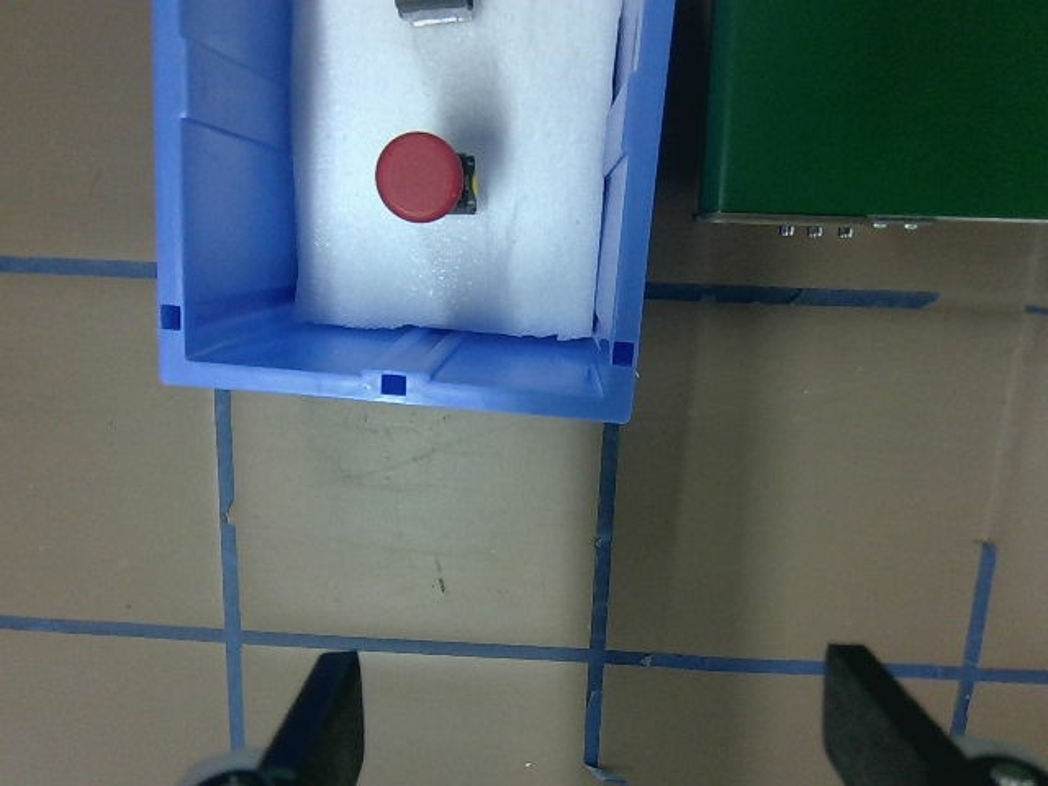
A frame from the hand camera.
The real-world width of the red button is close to 1.4 inches.
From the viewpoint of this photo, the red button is 12.9 inches away.
